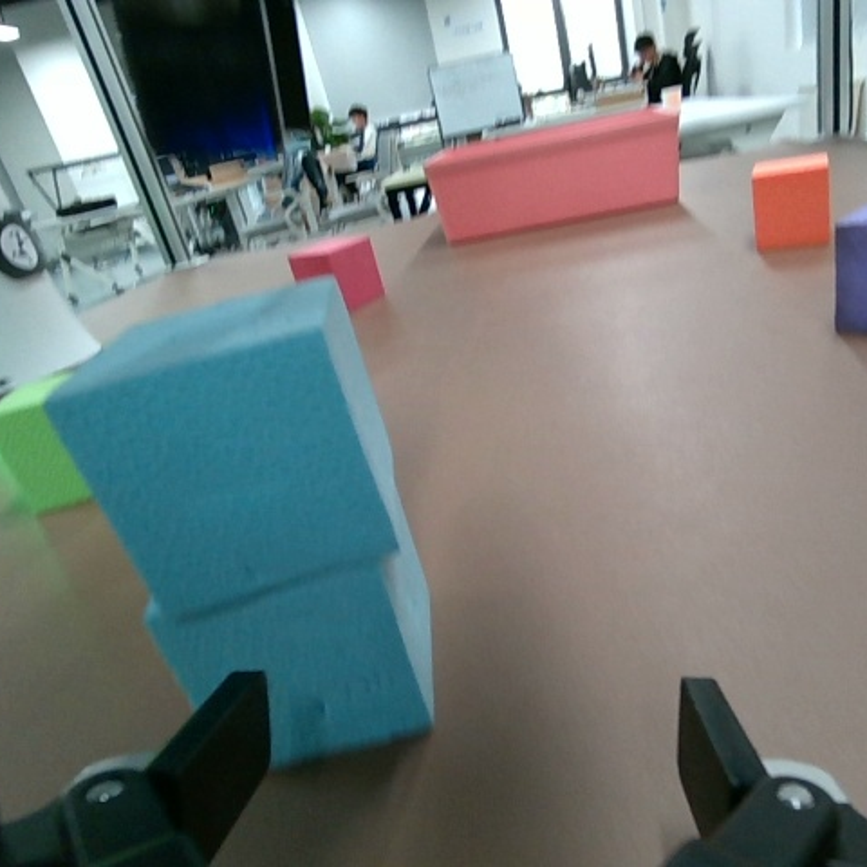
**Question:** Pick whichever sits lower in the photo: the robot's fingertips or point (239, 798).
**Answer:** Point (239, 798)

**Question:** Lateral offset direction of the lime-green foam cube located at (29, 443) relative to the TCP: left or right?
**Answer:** left

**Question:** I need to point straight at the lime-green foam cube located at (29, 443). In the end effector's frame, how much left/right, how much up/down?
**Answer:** 25.3 cm to the left, 3.2 cm up

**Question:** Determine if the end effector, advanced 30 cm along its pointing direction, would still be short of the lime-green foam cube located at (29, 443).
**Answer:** No

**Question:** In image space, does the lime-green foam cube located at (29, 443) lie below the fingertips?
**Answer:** No

